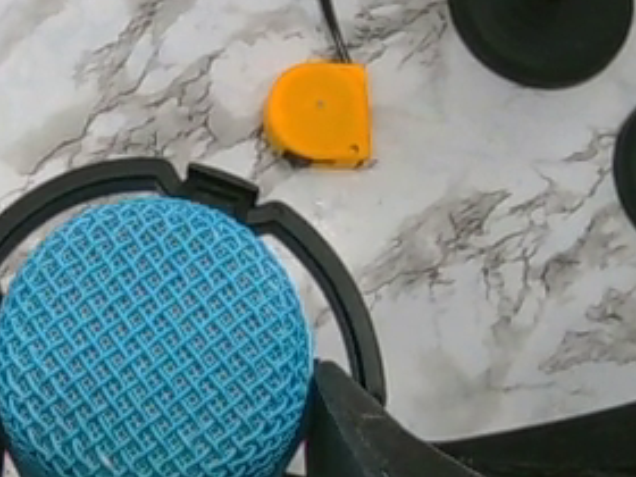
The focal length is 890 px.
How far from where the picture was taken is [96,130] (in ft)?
1.56

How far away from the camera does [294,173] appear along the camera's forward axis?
0.49m

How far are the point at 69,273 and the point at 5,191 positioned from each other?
34.9cm

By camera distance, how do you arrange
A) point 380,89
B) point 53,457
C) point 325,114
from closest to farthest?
point 53,457, point 325,114, point 380,89

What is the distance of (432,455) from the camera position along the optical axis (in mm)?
102

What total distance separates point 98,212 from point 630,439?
0.18 m

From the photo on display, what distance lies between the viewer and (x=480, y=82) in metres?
0.53

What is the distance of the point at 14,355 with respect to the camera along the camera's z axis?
0.416 ft

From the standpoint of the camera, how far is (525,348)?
0.50 m

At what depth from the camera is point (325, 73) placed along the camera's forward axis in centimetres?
49.2

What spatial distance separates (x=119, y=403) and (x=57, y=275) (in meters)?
0.02

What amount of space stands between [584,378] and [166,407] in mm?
414

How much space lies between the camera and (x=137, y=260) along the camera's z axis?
135 millimetres

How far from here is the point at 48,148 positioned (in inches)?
18.44

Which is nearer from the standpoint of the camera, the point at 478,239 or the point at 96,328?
the point at 96,328

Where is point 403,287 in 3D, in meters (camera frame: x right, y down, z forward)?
(0.045, 0.027, 0.493)

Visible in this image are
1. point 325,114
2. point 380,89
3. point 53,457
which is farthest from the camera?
point 380,89

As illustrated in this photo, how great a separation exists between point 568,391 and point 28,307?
1.365ft

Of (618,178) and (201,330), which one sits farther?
(618,178)

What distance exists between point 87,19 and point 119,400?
1.332 ft

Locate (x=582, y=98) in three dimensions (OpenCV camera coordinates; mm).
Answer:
(152, -81, 546)

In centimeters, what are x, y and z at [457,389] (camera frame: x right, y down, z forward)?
(7.3, 8.1, 48.6)

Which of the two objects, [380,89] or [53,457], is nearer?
[53,457]
